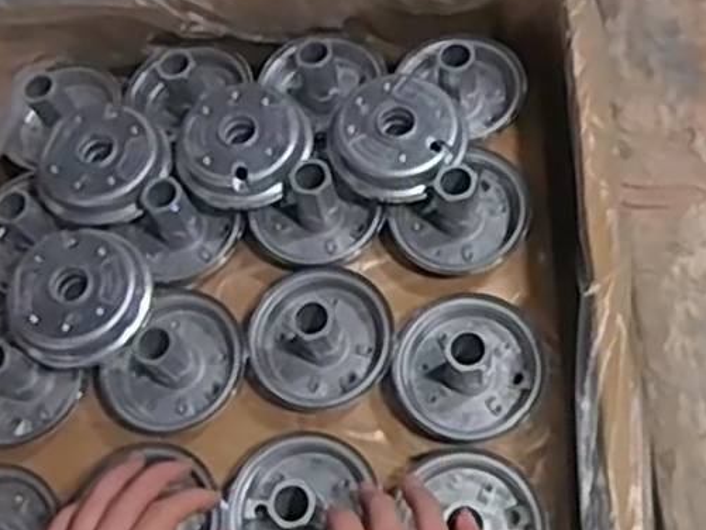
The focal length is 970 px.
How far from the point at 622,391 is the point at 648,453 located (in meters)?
0.04

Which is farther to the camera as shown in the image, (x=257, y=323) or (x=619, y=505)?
(x=257, y=323)

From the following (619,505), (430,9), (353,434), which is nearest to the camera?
(619,505)

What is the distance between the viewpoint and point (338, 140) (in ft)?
2.11

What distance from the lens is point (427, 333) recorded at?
2.034 ft

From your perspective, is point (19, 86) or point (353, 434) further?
point (19, 86)

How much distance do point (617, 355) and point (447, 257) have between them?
0.493 feet

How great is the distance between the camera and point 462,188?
0.62 metres

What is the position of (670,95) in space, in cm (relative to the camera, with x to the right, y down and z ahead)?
(21.4, -11.4, 64.9)

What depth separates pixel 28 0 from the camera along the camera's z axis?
0.67m

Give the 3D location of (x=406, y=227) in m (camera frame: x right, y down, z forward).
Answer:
(0.037, -0.026, 0.664)

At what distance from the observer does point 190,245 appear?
0.68m

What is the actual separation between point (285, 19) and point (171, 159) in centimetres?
13.6

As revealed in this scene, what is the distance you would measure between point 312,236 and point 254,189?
0.189 ft

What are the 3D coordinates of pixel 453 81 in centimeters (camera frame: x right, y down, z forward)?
(6.9, -12.7, 66.8)

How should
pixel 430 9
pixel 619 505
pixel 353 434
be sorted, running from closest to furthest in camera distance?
1. pixel 619 505
2. pixel 353 434
3. pixel 430 9

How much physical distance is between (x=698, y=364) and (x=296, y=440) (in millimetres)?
244

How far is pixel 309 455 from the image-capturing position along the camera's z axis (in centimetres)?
60.8

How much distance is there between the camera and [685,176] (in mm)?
618

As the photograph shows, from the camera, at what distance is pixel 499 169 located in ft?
2.19

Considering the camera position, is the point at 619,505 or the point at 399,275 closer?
the point at 619,505

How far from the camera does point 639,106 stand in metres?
0.65

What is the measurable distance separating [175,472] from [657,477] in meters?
0.27
